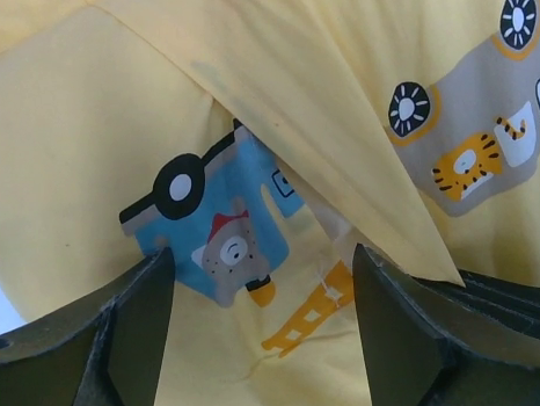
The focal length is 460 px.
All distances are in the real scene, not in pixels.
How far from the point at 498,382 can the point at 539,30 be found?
0.144 m

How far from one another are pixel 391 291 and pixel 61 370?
74 millimetres

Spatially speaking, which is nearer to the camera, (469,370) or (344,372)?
(469,370)

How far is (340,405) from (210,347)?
55 millimetres

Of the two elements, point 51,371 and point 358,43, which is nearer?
point 51,371

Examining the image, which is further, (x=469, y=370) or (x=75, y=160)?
(x=75, y=160)

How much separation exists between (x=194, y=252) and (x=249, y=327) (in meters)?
0.034

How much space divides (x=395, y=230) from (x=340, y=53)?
0.062 metres

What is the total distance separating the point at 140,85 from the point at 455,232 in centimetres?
12.8

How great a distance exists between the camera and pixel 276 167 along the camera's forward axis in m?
0.144

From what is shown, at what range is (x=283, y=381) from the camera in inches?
6.54

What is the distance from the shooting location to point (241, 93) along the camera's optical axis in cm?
14.0

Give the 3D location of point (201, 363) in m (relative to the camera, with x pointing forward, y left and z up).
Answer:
(0.158, 0.024, -0.056)

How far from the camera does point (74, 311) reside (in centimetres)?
9.6

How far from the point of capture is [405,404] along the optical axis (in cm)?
9.8

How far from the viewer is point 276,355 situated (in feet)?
0.536

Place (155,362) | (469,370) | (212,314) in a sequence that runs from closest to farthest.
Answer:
(469,370) < (155,362) < (212,314)

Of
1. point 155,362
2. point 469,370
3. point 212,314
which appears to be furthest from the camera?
point 212,314

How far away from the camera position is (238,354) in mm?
159

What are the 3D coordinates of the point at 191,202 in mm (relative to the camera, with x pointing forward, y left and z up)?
(144, 25, 0)

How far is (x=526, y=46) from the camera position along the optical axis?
159 millimetres

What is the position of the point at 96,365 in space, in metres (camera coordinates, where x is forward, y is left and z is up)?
(0.089, 0.034, -0.032)

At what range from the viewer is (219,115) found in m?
0.140
